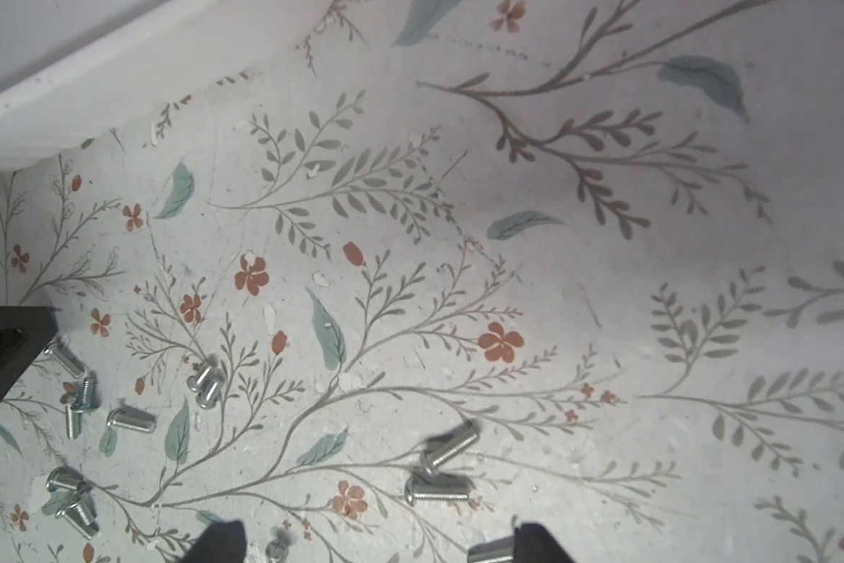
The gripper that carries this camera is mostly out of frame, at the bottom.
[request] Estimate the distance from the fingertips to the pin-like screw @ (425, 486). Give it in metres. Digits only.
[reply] 0.091
